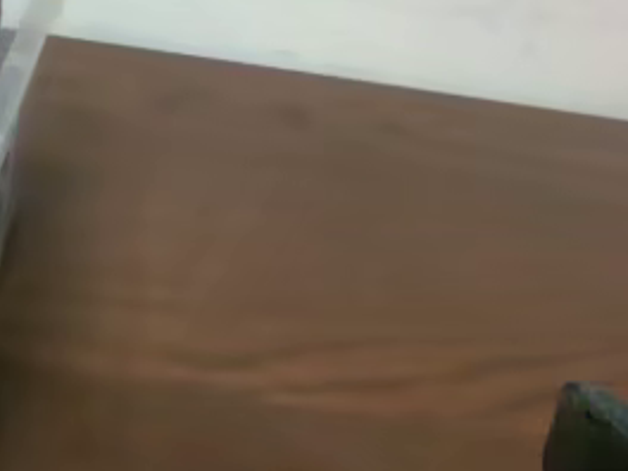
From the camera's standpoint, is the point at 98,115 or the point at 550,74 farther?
the point at 550,74

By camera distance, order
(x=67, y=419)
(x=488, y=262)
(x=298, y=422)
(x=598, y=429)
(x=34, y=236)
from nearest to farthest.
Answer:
(x=598, y=429) < (x=67, y=419) < (x=298, y=422) < (x=34, y=236) < (x=488, y=262)

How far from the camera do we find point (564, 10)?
0.64 m

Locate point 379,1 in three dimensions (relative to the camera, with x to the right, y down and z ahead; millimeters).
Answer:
(49, -182, 604)

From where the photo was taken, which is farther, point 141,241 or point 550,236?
point 550,236

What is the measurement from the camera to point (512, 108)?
0.67 m

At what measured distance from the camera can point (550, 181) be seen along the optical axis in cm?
56.8

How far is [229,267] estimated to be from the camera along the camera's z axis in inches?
15.85

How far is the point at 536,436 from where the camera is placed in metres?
0.36

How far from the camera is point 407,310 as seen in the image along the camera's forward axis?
411mm

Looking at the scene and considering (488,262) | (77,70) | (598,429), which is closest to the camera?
(598,429)

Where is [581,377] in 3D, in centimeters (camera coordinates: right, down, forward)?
(12.3, 6.5, 40.4)

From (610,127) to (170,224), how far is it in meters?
0.41

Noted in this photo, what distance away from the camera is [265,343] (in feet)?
1.19

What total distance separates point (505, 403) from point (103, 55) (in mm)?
383

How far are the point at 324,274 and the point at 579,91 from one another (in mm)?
363

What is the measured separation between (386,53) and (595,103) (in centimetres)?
18.5

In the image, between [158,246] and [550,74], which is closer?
[158,246]

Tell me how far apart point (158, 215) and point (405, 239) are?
14.3 cm

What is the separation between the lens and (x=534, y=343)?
1.361ft

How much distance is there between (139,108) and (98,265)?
0.18 metres

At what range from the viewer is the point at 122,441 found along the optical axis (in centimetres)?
30.0

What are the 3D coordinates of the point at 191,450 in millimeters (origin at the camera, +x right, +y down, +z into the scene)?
(-49, 84, 306)
